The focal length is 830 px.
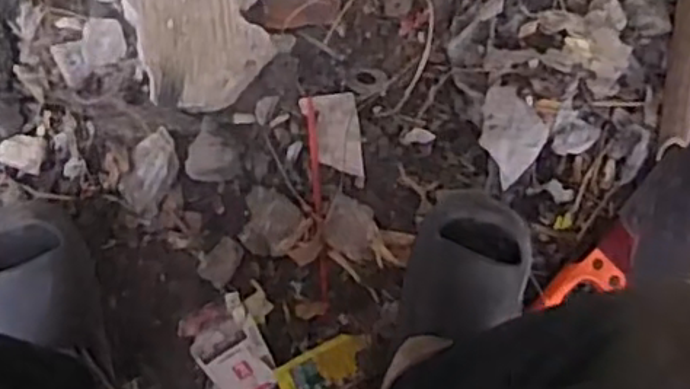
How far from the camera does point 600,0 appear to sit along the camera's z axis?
2.836 feet

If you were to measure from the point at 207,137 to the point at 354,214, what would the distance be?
0.168m

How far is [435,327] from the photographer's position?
843 millimetres

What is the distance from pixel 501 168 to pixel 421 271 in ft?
0.434

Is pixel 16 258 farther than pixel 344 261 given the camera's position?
No

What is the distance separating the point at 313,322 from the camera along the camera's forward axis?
86.9 cm

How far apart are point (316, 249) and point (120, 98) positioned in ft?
0.817

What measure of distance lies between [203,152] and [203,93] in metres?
0.067

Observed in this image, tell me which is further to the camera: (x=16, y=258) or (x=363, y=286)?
(x=363, y=286)

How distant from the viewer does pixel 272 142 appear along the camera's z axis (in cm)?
86.1

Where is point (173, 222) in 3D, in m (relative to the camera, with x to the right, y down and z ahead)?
(-0.175, 0.028, 0.845)

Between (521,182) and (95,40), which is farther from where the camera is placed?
(521,182)

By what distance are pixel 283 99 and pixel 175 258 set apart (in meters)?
0.198

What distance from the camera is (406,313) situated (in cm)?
86.4

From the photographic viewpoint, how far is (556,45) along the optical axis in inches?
34.11

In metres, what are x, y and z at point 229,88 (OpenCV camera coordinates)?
(-0.115, -0.106, 0.820)

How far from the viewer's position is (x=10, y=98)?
0.818 meters

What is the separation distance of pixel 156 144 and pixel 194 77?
79mm

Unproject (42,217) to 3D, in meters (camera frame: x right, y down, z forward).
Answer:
(-0.283, 0.022, 0.766)

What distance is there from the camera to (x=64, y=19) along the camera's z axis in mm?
826

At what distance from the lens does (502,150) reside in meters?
0.847
